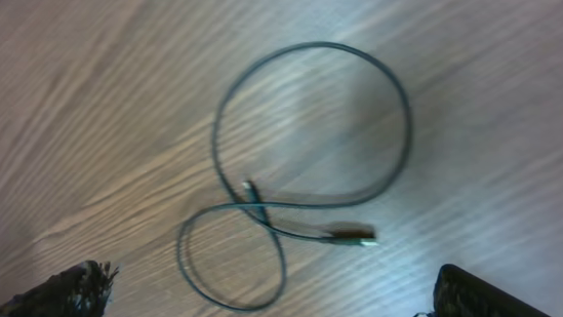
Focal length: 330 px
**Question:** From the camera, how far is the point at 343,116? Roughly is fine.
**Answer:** 0.28m

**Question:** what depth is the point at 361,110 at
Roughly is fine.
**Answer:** 0.27m

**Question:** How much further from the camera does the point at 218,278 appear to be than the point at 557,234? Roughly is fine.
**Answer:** 0.08m

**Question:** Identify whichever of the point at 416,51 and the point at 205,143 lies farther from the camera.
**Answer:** The point at 205,143

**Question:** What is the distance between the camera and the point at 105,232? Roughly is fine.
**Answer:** 0.36m

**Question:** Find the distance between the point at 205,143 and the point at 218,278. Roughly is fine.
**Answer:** 0.15m

